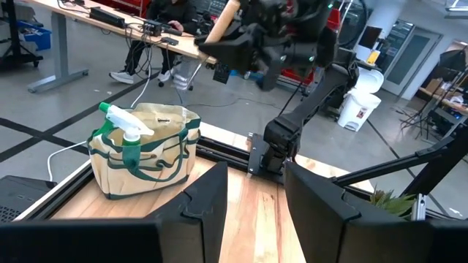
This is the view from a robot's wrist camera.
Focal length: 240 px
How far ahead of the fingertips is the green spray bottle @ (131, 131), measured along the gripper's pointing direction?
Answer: 27.6 cm
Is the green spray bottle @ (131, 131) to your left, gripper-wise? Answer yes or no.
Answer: yes
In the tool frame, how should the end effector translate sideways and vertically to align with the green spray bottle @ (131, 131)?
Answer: left 18.6 cm, then down 7.6 cm
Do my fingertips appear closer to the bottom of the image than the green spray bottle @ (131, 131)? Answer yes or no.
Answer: yes
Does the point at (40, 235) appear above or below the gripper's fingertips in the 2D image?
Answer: below
